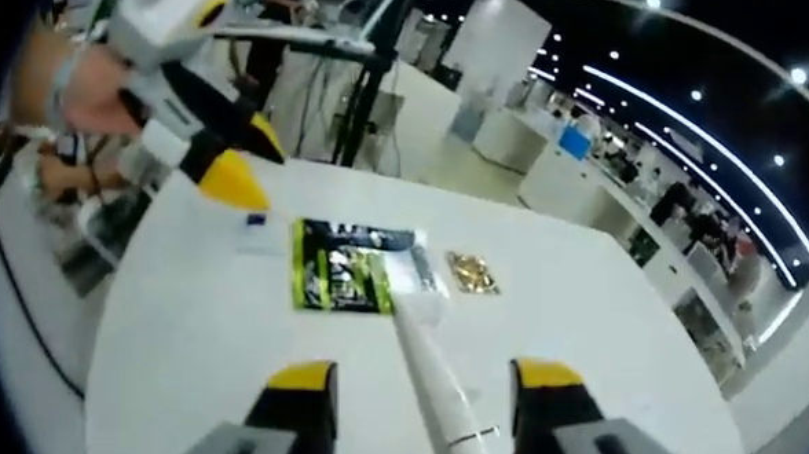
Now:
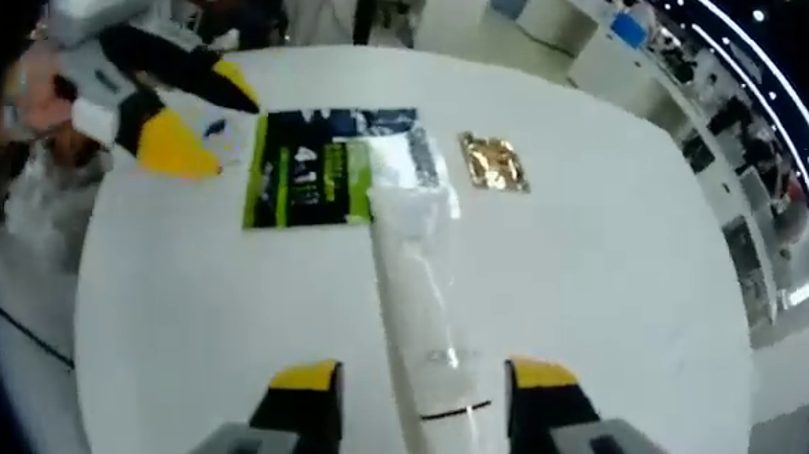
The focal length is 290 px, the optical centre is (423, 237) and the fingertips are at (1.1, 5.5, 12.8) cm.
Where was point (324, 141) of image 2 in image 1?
[350, 249]
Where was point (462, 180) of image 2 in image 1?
[452, 287]
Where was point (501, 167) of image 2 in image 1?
[478, 276]
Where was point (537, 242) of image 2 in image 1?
[510, 329]
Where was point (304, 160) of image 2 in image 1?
[338, 263]
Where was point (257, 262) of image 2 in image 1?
[306, 335]
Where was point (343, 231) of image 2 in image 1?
[373, 318]
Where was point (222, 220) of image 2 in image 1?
[270, 297]
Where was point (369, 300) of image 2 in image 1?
[398, 370]
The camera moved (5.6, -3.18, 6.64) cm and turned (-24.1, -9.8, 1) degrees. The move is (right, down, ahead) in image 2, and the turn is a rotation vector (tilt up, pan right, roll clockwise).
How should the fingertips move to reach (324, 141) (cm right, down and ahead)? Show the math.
Same point in image 1: (350, 249)
Lens distortion: too large to triangulate
Depth by eye ≈ 22.3 cm
Right of the camera ≈ -8.4 cm
Down from the camera ≈ -8.1 cm
Offset = (right, down, depth) - fingertips = (-8.4, -8.1, 22.3) - (1.1, 5.5, 12.8) = (-9.5, -13.6, 9.5) cm
Would closing now pinch that exact spot? no
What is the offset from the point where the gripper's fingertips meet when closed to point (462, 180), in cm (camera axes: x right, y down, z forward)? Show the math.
Same point in image 1: (452, 287)
Lens distortion: small
With the camera's turn undone = (452, 287) rotated by (24.1, 9.8, -1) degrees = (505, 161)
Parallax in x = 505 - 462 = 43 px
Pixels from centre = 505 - 423 = 82 px
Depth = (focal length × move right - pixels from centre × move ahead) / parallax = (290 × 5.6 - 82 × 6.64) / 43 = (1624 - 544.48) / 43 = 1079.52 / 43 = 25.1 cm
Right of the camera = (x - centre x) × depth / focal length = (462 - 423) × 25.1 / 290 = 3.4 cm
Down from the camera = (y - centre y) × depth / focal length = (180 - 237) × 25.1 / 290 = -4.9 cm
Offset = (right, down, depth) - fingertips = (3.4, -4.9, 25.1) - (1.1, 5.5, 12.8) = (2.3, -10.4, 12.3) cm
Would closing now pinch that exact spot? no
